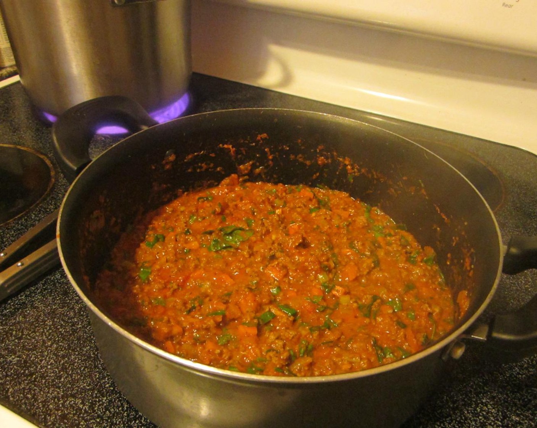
- est. length of the meat sauce at (277,280): 22.5 cm
- depth of the meat sauce at (277,280): 40.4 cm
